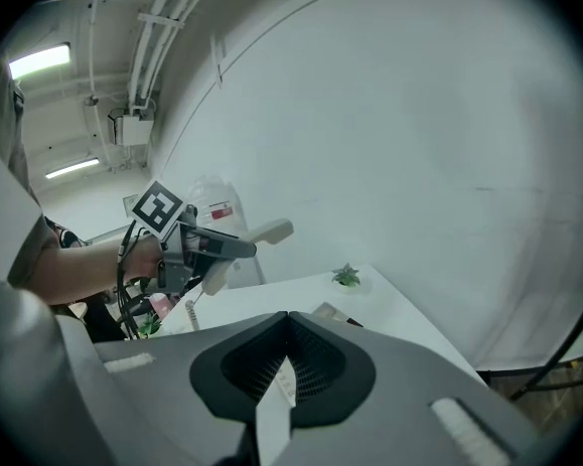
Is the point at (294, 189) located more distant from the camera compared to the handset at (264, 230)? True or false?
true
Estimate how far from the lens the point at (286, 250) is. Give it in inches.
Roughly 35.4 in from the viewpoint.
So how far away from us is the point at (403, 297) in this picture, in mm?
It's 385 mm away.
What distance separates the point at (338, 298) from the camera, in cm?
45.9 cm or so.
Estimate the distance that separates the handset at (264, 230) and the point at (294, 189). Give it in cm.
Approximately 52.6 cm.
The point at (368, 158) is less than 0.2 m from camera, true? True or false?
false
